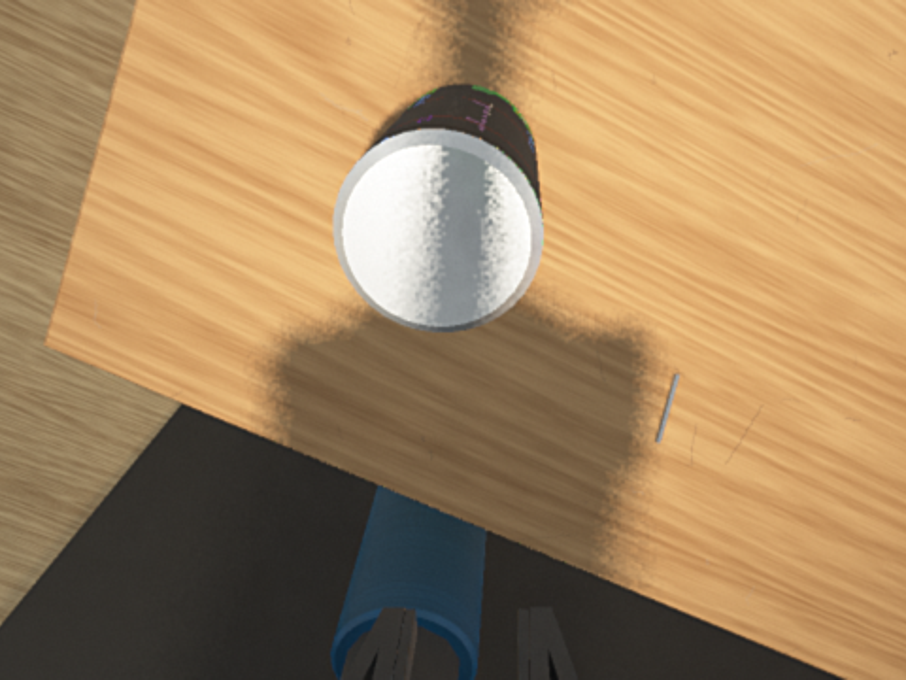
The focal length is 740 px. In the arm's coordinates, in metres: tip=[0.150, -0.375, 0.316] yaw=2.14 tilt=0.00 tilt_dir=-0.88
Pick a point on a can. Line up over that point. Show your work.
Can: at (444, 212)
Going straight down, the gripper lands at: (501, 220)
Error right in the picture ≈ -0.013 m
Error up in the picture ≈ 0.038 m
Picture right, in the arm's axes = (cos(yaw), sin(yaw)) = (cos(2.14), sin(2.14)) = (-0.539, 0.842)
Picture up, in the arm's axes = (-sin(yaw), cos(yaw)) = (-0.842, -0.539)
Move = error right × picture right + error up × picture up = -0.013 × (-0.539, 0.842) + 0.038 × (-0.842, -0.539) = (-0.025, -0.031) m
Target = tip + move = (0.150, -0.375) + (-0.025, -0.031) = (0.125, -0.406) m
Distance to move = √((-0.025)² + (-0.031)²) = 0.040 m
Lined up before the move (within 0.02 m)? 0.040 ≥ 0.02, so no
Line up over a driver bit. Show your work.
Driver bit: at (667, 407)
Going straight down, the gripper lands at: (501, 220)
Error right in the picture ≈ 0.085 m
Error up in the picture ≈ -0.101 m
Picture right, in the arm's axes = (cos(yaw), sin(yaw)) = (cos(2.14), sin(2.14)) = (-0.539, 0.842)
Picture up, in the arm's axes = (-sin(yaw), cos(yaw)) = (-0.842, -0.539)
Move = error right × picture right + error up × picture up = 0.085 × (-0.539, 0.842) + (-0.101) × (-0.842, -0.539) = (0.039, 0.126) m
Target = tip + move = (0.150, -0.375) + (0.039, 0.126) = (0.189, -0.249) m
Distance to move = √(0.039² + 0.126²) = 0.132 m
Lined up before the move (within 0.02 m)? 0.132 ≥ 0.02, so no
